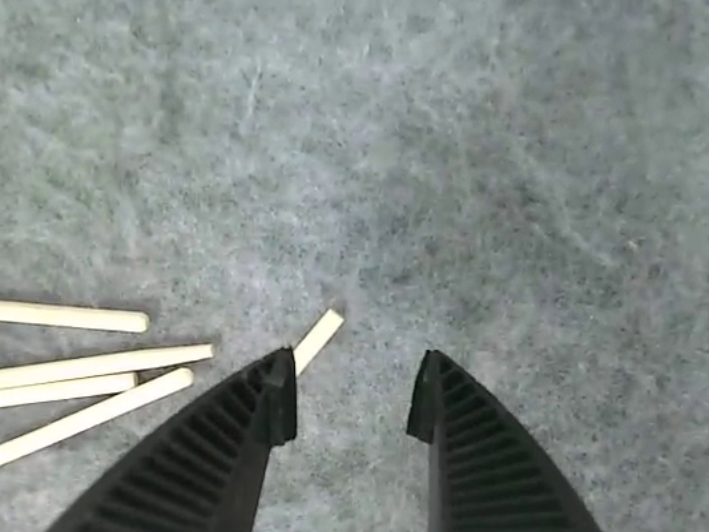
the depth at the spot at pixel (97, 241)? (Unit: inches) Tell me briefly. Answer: Roughly 6.8 inches from the viewpoint.
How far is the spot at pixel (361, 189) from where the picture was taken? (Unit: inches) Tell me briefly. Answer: It's about 6.7 inches away.
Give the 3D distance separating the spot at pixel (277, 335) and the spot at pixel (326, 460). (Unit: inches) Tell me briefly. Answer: I'd say 1.5 inches.
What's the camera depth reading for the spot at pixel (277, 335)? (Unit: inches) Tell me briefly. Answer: Its depth is about 6.8 inches.
